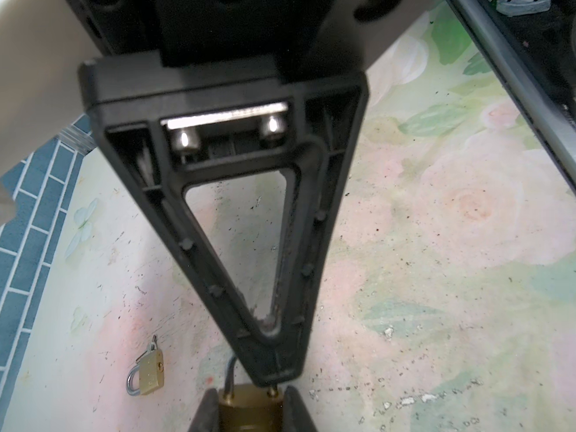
Prompt: How far away does pixel column 3, row 61 sit from the point where this was shot? Roughly is fine. Spell it out.
Response: six centimetres

Prompt: how far apart the brass padlock at column 250, row 431 and pixel column 334, row 132
Roughly is fine. Spell it out.
Response: seven centimetres

Prompt: Which has the larger depth value, pixel column 570, row 240 or the brass padlock at column 250, row 431?
Response: pixel column 570, row 240

Prompt: Between pixel column 418, row 230 and pixel column 426, row 96, what's the distance? Roughly is fine. Spell it out.
Response: twelve centimetres

Prompt: What is the distance between the camera and pixel column 465, row 288? Roughly is fine. Spell it out.
Response: twenty-one centimetres

Prompt: Estimate how far from the lens pixel column 418, row 230 is. Roughly is fine. Spell it out.
Response: twenty-three centimetres

Prompt: Say the depth of pixel column 426, row 96. Roughly is fine. Spell it out.
Response: twenty-eight centimetres

